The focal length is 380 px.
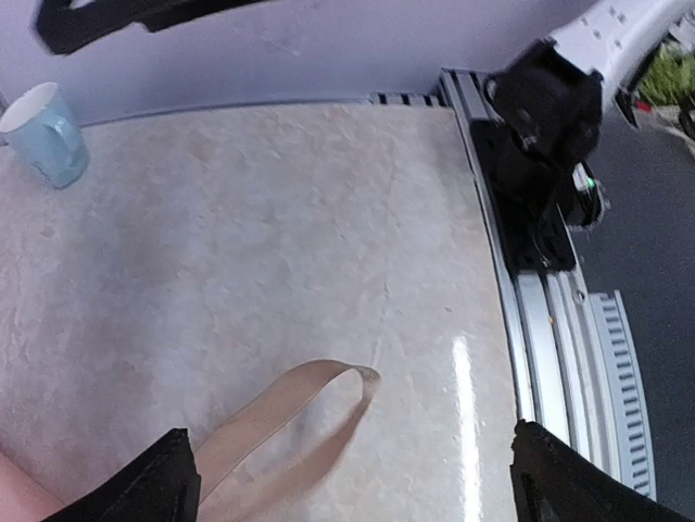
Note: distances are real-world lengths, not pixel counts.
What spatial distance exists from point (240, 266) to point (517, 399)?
0.249 meters

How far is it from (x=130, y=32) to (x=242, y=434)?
0.495m

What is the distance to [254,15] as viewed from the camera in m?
0.395

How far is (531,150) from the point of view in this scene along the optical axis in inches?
11.25

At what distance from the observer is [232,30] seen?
0.411 meters

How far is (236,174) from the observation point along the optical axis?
1.214ft

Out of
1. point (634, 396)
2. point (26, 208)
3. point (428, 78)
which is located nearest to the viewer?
point (634, 396)

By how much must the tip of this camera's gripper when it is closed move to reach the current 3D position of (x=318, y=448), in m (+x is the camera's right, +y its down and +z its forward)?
(-0.022, 0.079, 0.152)

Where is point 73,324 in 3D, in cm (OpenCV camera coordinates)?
(-25.2, 5.7, 28.6)

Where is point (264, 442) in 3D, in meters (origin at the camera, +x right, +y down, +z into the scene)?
(-0.059, 0.127, 0.248)

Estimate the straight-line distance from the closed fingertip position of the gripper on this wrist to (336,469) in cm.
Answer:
17.1

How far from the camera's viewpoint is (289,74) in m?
0.474

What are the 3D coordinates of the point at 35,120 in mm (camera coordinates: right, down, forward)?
(-315, -142, 277)

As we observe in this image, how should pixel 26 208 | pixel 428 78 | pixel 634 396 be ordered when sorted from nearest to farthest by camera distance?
pixel 634 396 < pixel 26 208 < pixel 428 78

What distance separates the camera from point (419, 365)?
0.908 ft

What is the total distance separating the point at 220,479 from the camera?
232 mm

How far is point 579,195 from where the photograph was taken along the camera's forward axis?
0.360 m

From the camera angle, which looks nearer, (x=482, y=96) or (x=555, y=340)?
(x=555, y=340)

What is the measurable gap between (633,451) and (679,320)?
0.492 feet

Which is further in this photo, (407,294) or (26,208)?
(26,208)

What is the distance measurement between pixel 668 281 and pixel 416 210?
0.938ft

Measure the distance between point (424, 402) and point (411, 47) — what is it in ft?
1.388

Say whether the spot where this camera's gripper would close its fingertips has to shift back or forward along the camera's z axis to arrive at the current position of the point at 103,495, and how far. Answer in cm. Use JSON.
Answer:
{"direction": "back", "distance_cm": 3.7}

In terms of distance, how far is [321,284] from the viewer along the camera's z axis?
310mm

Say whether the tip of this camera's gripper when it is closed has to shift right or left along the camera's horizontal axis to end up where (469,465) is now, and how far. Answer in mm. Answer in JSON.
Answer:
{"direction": "right", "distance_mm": 85}

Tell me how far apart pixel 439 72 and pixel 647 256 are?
0.356 metres
